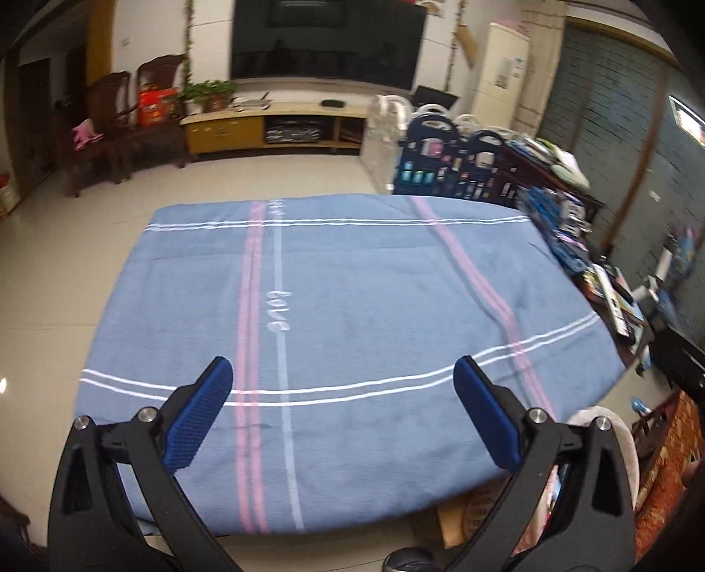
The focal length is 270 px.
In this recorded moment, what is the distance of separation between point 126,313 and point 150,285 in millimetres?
58

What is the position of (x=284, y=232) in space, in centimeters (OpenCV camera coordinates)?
(-9.5, -8.5, 43.9)

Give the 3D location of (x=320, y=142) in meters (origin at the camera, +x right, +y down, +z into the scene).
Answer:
(-0.172, -1.134, 1.977)

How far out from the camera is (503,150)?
1.267m

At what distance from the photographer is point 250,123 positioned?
1690 millimetres

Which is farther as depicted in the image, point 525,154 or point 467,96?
point 467,96

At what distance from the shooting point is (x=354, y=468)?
0.659ft

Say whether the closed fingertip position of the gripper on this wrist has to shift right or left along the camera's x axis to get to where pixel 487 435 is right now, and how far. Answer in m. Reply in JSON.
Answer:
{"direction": "right", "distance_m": 0.050}

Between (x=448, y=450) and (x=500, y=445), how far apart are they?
0.199 m

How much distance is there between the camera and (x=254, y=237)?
421mm

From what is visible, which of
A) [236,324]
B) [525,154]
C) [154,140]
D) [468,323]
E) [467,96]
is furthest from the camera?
[467,96]

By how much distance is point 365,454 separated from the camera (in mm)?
212

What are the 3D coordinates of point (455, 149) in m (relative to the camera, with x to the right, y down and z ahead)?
(0.641, -0.752, 1.298)

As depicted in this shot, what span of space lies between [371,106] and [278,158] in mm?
815

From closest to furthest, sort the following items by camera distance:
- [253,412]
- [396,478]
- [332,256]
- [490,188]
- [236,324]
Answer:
[396,478] → [253,412] → [236,324] → [332,256] → [490,188]

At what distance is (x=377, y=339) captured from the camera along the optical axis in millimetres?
309

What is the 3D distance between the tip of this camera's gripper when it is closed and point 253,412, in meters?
0.158

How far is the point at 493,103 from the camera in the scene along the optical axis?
1.838m

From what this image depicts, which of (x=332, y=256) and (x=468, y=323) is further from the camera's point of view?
(x=332, y=256)

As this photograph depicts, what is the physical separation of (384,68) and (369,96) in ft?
1.088

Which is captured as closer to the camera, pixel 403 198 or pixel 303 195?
pixel 403 198

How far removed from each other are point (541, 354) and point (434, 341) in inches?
7.14

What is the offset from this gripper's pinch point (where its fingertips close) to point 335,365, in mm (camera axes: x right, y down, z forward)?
(-7, 52, 149)

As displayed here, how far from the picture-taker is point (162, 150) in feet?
6.162

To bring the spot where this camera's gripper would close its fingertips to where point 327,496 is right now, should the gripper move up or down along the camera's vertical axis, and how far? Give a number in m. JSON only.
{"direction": "down", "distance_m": 0.148}

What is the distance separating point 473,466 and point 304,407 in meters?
0.183

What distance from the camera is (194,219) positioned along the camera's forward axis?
445 mm
